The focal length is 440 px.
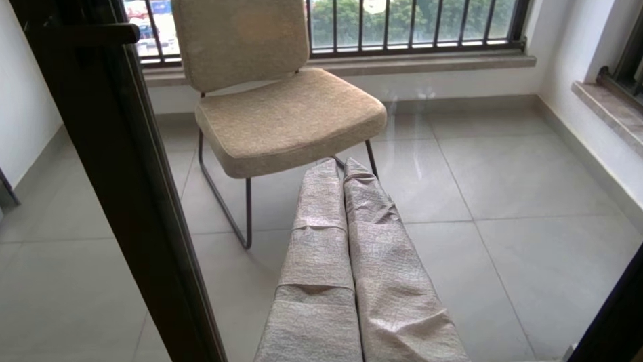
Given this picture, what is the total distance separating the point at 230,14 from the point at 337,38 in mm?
695

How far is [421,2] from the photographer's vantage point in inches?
84.12

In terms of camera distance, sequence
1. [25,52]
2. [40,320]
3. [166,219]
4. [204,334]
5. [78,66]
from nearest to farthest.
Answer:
[78,66] < [166,219] < [204,334] < [40,320] < [25,52]

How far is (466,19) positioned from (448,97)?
1.249ft

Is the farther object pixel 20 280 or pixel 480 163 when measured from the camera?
pixel 480 163

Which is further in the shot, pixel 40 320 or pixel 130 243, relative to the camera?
pixel 40 320

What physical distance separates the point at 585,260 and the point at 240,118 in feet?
4.291

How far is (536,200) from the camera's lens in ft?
5.862

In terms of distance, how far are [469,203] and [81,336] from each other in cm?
148.0

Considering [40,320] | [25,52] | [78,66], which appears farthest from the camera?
[25,52]

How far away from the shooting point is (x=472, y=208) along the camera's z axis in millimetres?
1764

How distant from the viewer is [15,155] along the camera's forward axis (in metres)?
1.863

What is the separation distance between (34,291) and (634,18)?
8.216 feet

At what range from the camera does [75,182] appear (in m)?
1.935

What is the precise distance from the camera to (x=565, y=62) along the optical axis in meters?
2.103

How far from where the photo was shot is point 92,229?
1721 millimetres

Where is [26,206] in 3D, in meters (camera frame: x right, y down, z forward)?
(-1.276, 0.110, 1.840)

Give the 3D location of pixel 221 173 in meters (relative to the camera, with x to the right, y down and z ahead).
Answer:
(-0.453, -0.027, 1.984)

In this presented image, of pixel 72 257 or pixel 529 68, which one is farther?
pixel 529 68

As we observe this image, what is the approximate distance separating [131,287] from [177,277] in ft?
2.905

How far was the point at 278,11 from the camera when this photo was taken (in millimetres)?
1770

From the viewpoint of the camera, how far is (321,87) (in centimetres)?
177.6

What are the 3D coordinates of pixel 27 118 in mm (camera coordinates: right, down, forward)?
(-1346, -287, 1970)
